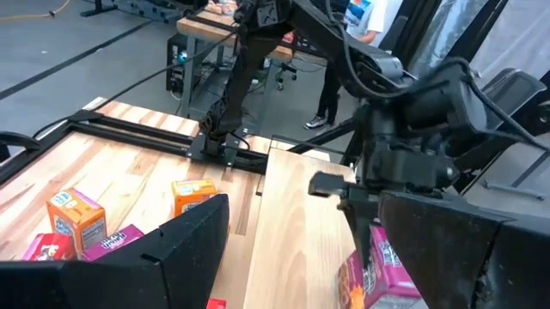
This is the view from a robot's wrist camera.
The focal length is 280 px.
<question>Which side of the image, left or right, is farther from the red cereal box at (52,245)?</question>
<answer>right</answer>
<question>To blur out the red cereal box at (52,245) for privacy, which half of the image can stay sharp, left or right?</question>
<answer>right</answer>
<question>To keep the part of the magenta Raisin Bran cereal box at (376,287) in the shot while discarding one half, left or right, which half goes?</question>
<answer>left</answer>
